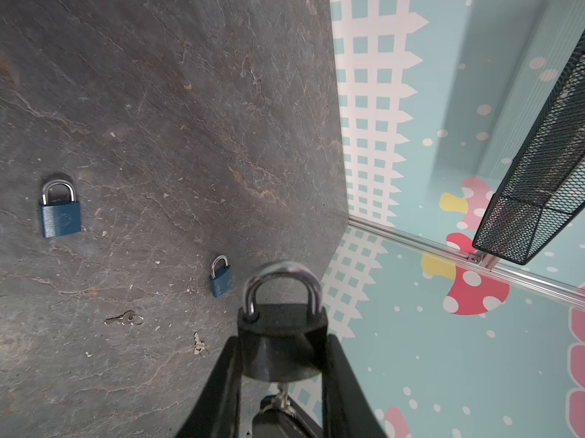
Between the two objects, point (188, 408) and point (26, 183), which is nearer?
point (26, 183)

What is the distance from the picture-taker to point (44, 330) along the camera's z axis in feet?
0.67

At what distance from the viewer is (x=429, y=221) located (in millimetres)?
803

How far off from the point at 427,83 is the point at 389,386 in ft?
2.34

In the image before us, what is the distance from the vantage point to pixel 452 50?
443mm

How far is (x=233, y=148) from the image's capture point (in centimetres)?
33.3

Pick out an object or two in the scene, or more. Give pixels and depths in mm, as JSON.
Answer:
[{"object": "black lock", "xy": [281, 326], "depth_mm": 85}]

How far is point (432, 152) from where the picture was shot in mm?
615

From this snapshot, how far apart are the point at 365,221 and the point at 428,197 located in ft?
0.88

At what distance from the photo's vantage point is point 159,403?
34.9 centimetres

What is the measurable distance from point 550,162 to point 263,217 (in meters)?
0.53

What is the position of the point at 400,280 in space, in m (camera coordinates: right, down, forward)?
(0.357, 0.191, 0.849)

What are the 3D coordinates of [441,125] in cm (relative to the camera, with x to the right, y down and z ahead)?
(32.6, -19.4, 55.3)

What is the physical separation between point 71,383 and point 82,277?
108 millimetres

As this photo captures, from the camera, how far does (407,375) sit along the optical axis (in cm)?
70.8

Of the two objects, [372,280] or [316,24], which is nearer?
[316,24]

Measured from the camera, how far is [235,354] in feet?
0.26

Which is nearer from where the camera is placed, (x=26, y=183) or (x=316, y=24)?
(x=26, y=183)
